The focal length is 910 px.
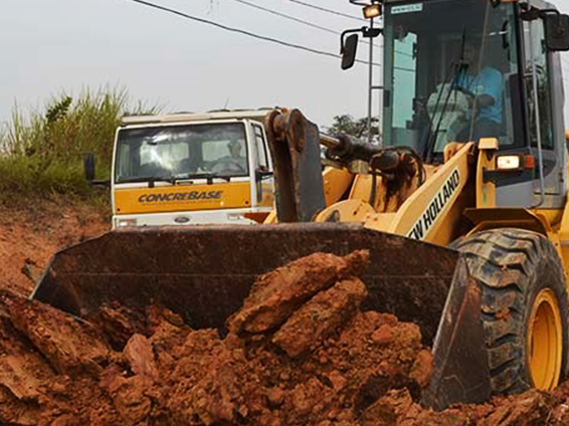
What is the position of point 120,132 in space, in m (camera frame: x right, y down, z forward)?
(-2.34, -1.15, 13.17)

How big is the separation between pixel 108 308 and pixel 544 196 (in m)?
3.47

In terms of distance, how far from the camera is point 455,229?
6131mm

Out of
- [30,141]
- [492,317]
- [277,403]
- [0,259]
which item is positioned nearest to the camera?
[277,403]

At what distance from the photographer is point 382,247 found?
440cm

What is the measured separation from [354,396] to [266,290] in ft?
2.12

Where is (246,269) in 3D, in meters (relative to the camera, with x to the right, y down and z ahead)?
(-0.19, 0.28, 4.58)

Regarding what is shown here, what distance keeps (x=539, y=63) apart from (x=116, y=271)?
373cm

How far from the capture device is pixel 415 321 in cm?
443

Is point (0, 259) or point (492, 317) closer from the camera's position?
point (492, 317)

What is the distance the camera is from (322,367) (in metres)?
4.03

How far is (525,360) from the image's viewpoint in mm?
4672

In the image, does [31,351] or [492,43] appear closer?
[31,351]

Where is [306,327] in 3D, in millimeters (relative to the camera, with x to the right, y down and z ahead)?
(96, 506, 4031)

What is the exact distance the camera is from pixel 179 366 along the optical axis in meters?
4.13

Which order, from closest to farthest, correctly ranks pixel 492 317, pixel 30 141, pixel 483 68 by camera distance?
pixel 492 317, pixel 483 68, pixel 30 141

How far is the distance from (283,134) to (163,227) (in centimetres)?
82

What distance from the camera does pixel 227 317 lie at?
4628mm

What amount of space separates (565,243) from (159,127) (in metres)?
7.52

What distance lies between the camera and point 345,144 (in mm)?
5868

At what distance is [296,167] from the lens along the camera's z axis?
500 centimetres

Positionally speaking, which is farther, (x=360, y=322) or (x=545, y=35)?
(x=545, y=35)

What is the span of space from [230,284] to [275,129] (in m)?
0.90
